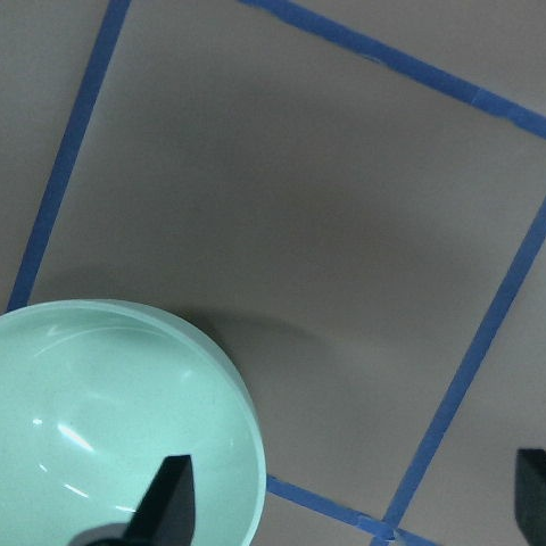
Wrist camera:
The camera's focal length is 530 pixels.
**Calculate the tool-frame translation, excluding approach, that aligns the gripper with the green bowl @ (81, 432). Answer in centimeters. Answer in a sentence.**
The gripper should go 13.4 cm to the left and 3.9 cm down.

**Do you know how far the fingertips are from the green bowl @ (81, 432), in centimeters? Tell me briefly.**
Distance is 18.0 cm.

